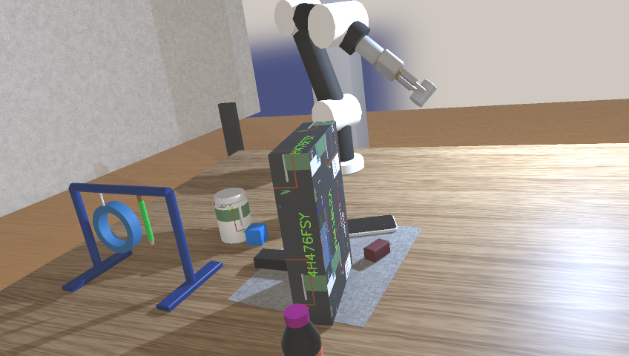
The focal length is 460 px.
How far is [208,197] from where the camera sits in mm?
1360

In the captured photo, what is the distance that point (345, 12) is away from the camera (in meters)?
1.09

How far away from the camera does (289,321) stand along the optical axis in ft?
1.78

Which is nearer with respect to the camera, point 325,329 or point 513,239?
point 325,329

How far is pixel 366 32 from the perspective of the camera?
1109mm

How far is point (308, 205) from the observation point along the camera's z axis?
65.9cm

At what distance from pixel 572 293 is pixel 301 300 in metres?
0.42

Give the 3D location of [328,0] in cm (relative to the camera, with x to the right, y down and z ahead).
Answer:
(7.5, -92.3, 241.0)

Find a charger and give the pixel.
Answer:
[377, 250]

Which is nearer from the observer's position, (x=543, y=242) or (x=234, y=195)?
(x=543, y=242)

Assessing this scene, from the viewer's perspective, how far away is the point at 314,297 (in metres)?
0.71

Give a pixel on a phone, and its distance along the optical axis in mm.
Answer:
(371,225), 1020 mm

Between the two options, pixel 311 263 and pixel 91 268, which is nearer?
pixel 311 263

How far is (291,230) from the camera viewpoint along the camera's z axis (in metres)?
0.68

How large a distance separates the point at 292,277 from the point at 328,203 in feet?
0.41

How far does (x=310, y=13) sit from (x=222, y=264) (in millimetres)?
625

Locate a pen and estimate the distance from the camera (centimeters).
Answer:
(145,219), 87.1 centimeters

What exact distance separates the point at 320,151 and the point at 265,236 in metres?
0.40

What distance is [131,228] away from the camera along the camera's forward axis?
0.91 m

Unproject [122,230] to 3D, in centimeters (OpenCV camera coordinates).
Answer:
(-50.0, 13.6, 120.8)

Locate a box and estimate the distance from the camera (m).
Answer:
(313, 217), 0.664 m
